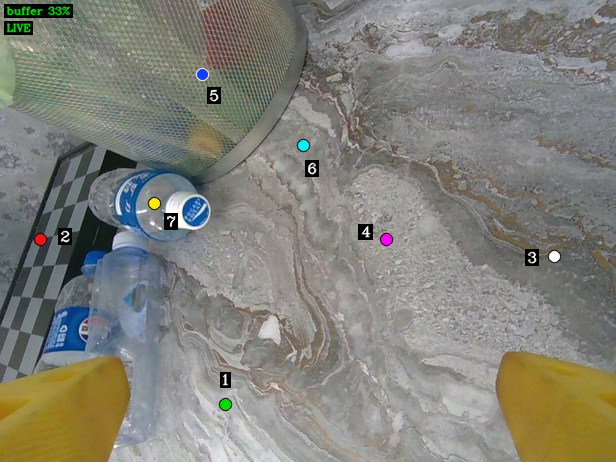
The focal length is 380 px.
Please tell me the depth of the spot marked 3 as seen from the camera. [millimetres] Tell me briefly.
Roughly 170 mm.
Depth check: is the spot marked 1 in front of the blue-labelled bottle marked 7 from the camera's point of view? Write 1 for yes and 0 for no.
1
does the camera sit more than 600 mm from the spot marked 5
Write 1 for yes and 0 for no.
0
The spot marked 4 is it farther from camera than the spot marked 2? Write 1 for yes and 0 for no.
0
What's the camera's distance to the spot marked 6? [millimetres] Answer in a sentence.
It's 301 mm away.
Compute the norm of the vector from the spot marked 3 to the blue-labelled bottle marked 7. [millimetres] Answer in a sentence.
The distance is about 278 mm.
